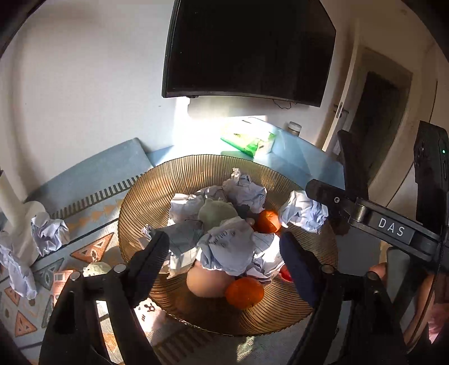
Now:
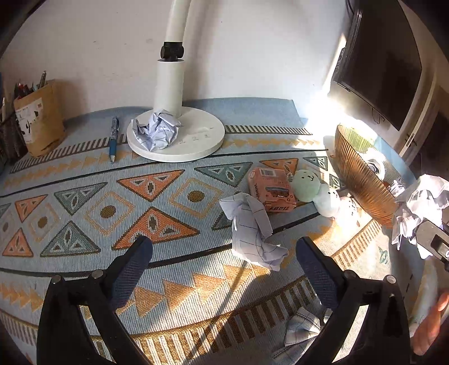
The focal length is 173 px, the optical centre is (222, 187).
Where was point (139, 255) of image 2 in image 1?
on the gripper
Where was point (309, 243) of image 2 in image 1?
on the gripper
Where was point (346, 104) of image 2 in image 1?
[228, 105]
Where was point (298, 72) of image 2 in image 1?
[129, 103]
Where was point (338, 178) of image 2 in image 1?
hidden
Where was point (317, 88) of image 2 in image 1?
[168, 108]
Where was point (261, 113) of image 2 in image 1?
[95, 174]
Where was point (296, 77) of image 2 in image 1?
[129, 111]
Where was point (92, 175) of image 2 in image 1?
out of view
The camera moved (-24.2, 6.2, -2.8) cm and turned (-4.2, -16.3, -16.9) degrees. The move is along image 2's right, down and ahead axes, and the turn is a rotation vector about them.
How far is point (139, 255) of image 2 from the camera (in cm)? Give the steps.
Match in image 1: it moves with the camera, so can't triangulate
Depth: about 8.0 cm
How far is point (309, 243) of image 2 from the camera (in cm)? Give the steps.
Match in image 1: it moves with the camera, so can't triangulate
Depth: about 8.8 cm
